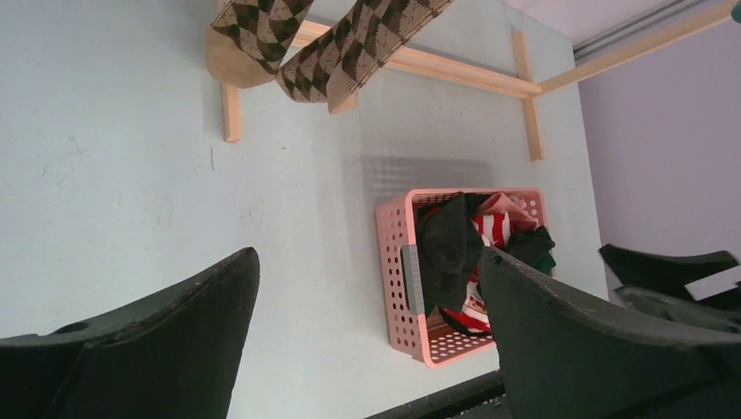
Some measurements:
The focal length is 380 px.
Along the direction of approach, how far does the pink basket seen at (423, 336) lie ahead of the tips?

3.1 inches

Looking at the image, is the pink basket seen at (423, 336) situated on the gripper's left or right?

right

